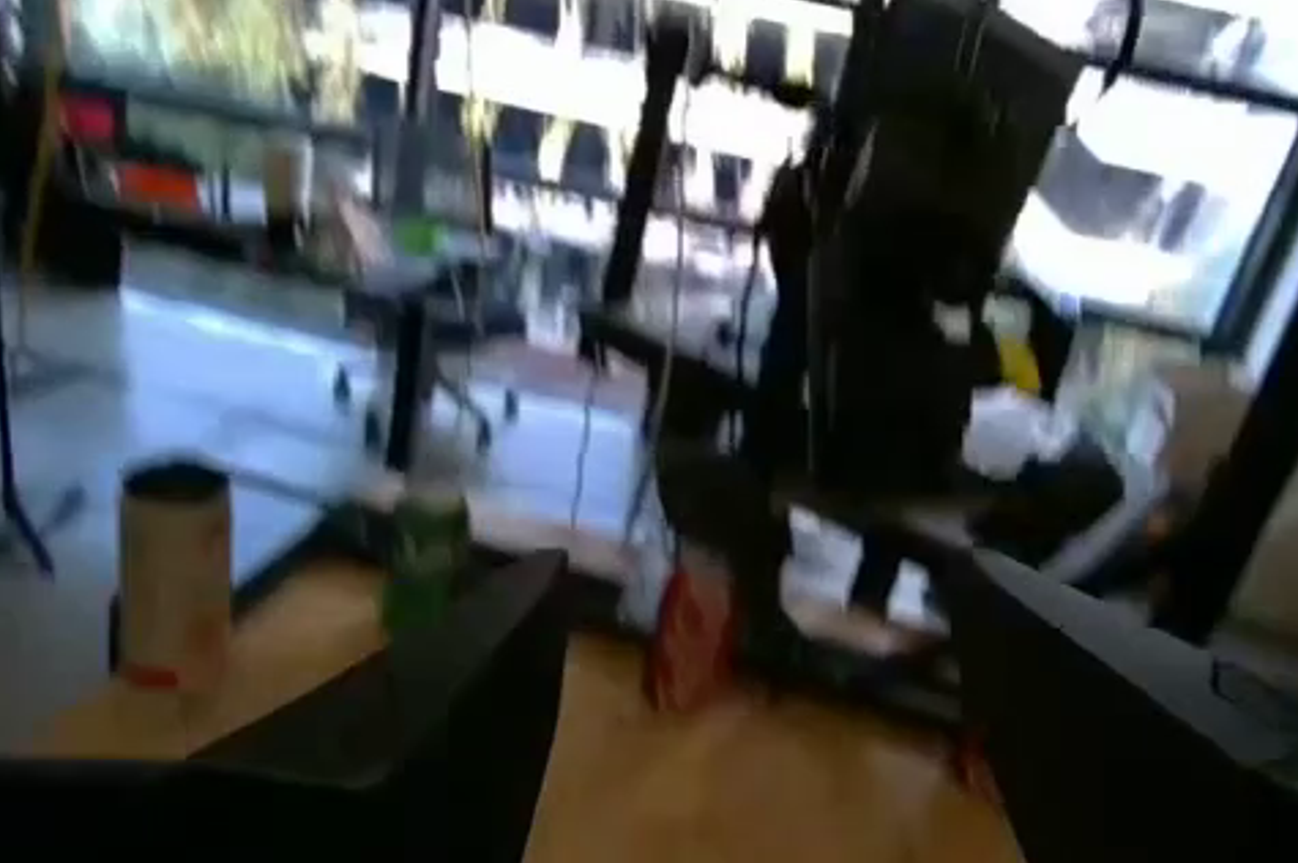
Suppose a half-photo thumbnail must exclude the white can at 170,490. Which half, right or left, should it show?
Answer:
Right
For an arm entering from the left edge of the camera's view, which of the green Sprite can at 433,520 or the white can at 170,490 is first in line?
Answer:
The white can
